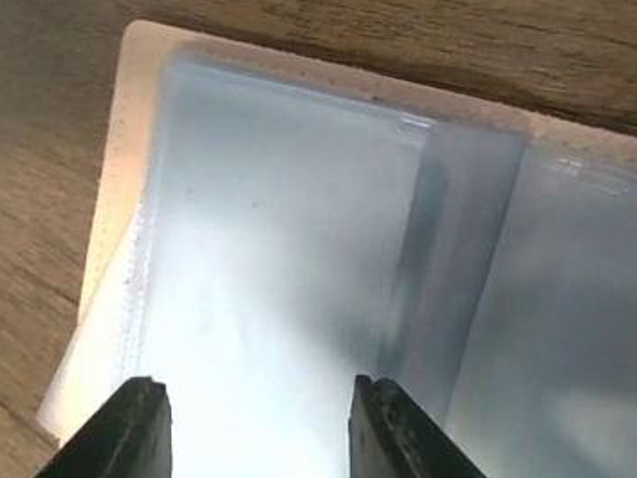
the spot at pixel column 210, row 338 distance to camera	5.2 in
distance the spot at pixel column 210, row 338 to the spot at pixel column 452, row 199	2.1 in
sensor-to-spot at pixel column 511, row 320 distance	4.1 in
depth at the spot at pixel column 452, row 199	4.1 in
